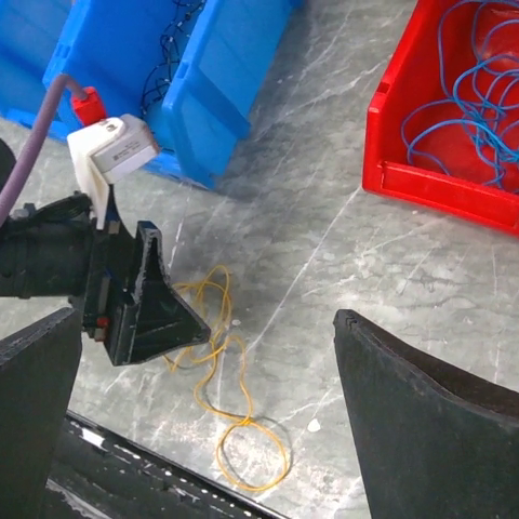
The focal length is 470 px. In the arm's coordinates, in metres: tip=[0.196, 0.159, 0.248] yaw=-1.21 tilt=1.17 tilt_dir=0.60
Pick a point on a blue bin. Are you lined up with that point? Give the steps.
Blue bin: pixel (107, 51)
Going straight down, the gripper lands at: (374, 348)
Error right in the image: about -0.211 m
Error up in the image: about 0.283 m
Image right, in the arm's axes = (cos(yaw), sin(yaw)) = (cos(-1.21), sin(-1.21)) = (0.353, -0.936)
Image up, in the arm's axes = (-sin(yaw), cos(yaw)) = (0.936, 0.353)
Move = error right * image right + error up * image up = -0.211 * (0.353, -0.936) + 0.283 * (0.936, 0.353) = (0.190, 0.297) m
Goal = tip + move = (0.196, 0.159) + (0.190, 0.297) = (0.386, 0.456) m
Distance to move = sqrt(0.190^2 + 0.297^2) = 0.353 m
Lined up (within 0.02 m)? 0.353 >= 0.02, so no
